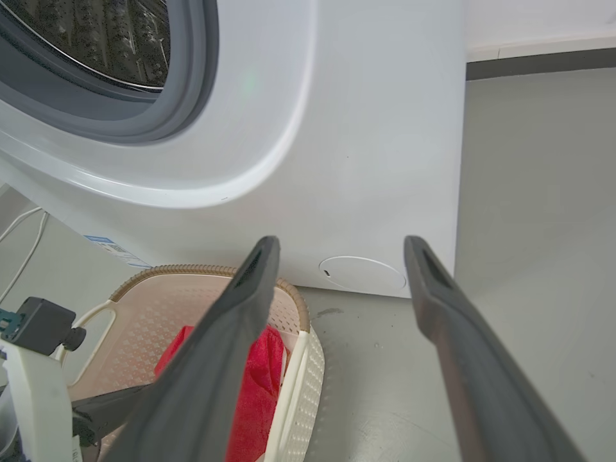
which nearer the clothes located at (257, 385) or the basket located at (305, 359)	the basket
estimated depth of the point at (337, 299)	50.3cm
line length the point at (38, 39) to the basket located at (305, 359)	46.7cm
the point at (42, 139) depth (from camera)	38.8cm
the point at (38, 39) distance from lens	37.1cm
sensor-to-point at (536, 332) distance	38.1cm
